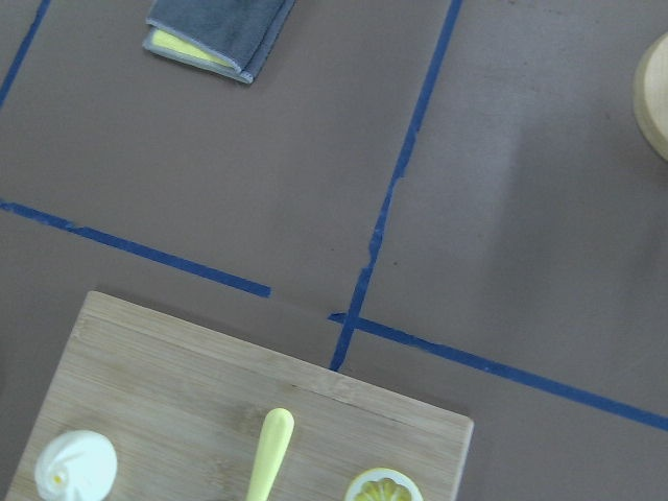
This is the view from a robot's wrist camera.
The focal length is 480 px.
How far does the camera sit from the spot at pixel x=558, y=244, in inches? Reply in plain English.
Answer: The spot at pixel x=558, y=244 has a depth from the camera of 15.6 in.
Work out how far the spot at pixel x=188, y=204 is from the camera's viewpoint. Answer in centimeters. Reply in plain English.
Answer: Relative to the camera, the spot at pixel x=188, y=204 sits at a depth of 43.4 cm.
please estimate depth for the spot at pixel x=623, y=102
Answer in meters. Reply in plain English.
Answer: The z-distance from the camera to the spot at pixel x=623, y=102 is 0.415 m.
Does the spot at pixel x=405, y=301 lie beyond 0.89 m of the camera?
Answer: No.
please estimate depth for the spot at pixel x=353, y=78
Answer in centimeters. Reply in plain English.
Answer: The spot at pixel x=353, y=78 lies at roughly 44.3 cm from the camera.
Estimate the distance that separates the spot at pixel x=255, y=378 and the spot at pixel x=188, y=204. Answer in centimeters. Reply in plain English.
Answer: The 3D distance between the spot at pixel x=255, y=378 and the spot at pixel x=188, y=204 comes to 16.7 cm.
